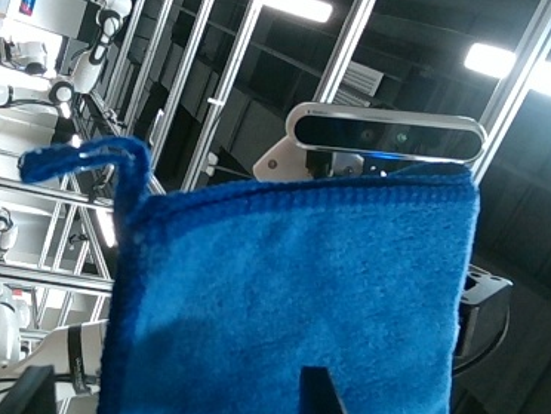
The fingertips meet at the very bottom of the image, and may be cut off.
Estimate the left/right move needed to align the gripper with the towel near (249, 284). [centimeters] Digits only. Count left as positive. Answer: -2.0
